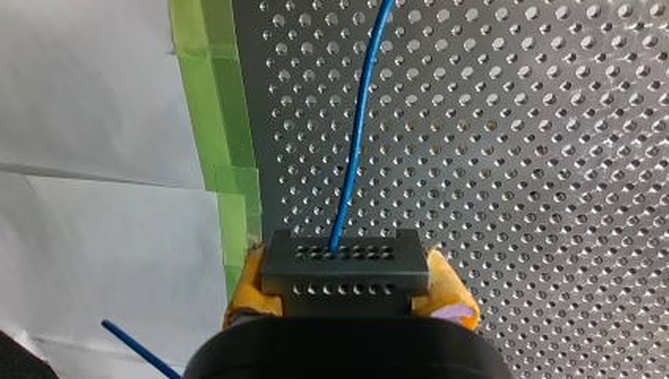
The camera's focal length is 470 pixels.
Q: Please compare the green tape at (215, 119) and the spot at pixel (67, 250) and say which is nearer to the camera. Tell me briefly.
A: The green tape at (215, 119), it seems.
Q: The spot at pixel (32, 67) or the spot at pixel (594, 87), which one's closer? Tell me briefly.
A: Closer: the spot at pixel (594, 87)
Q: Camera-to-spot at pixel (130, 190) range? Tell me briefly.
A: I'd estimate 448 mm.
